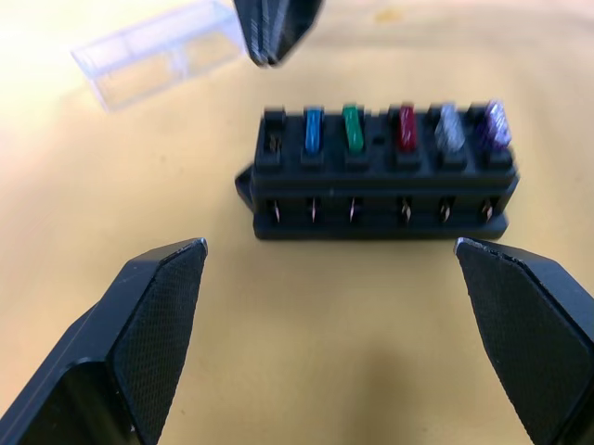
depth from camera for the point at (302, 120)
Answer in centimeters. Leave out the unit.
14.3
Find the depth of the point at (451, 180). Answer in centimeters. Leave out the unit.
12.5
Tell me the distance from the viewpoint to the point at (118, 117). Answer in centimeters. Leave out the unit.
20.4
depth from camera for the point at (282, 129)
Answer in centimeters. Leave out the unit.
14.2
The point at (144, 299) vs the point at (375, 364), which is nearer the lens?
point at (144, 299)
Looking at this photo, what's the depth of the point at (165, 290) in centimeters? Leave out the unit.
7.3
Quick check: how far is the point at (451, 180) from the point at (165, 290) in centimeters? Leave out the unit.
9.9
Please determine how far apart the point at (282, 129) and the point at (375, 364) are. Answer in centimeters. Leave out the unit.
9.1
